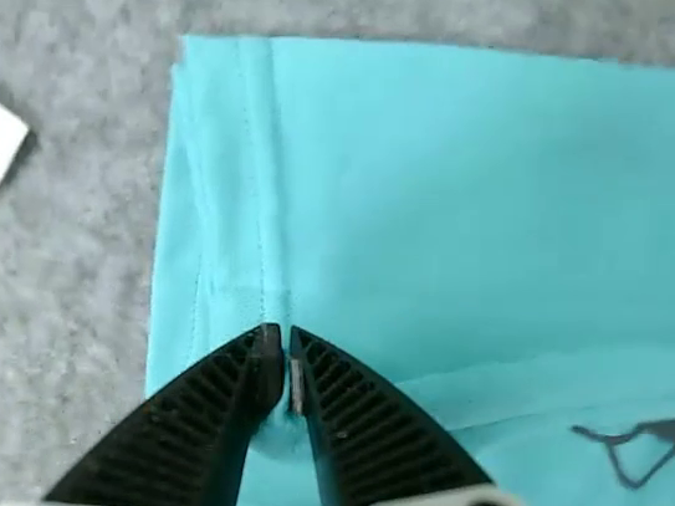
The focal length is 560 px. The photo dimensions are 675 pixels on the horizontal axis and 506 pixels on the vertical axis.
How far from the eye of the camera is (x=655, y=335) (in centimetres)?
15.2

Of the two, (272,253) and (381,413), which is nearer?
(381,413)

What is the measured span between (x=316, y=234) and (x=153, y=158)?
47 mm

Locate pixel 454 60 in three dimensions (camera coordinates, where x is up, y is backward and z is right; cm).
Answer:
(4.7, -14.0, 2.8)

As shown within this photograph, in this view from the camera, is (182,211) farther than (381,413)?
Yes

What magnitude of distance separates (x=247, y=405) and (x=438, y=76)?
0.089 m

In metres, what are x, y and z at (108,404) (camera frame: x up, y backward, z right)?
(-0.043, -0.159, -0.065)

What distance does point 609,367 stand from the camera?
0.151 m

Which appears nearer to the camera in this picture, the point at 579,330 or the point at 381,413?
the point at 381,413

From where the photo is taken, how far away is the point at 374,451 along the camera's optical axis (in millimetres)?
89

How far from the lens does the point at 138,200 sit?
14.6cm

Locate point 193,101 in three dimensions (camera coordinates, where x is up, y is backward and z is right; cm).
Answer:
(3.8, -13.9, -3.6)

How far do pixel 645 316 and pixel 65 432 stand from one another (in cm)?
16.2

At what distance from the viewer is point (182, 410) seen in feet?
0.318

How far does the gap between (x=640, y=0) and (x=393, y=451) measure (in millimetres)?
129

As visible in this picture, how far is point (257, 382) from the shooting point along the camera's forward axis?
11.8 cm

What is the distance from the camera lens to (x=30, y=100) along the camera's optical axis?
138 millimetres

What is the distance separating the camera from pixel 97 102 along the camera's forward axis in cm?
13.9

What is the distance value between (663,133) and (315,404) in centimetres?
10.9

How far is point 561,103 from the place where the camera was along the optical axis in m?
0.141
